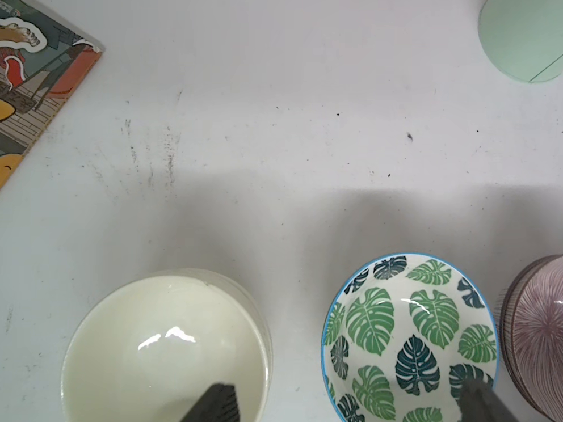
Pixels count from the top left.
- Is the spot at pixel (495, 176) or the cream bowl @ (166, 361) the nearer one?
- The cream bowl @ (166, 361).
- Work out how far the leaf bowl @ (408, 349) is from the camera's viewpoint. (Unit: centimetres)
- About 29.2 cm.
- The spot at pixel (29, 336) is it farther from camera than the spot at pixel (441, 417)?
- Yes.
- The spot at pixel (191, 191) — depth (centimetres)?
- About 34.2 cm.
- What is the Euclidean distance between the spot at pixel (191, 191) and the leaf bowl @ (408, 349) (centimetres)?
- About 21.4 cm.
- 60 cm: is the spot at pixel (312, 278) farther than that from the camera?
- No.
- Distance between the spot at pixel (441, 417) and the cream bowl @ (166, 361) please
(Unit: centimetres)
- About 19.1 cm.
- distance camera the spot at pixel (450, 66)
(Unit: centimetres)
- About 34.8 cm.
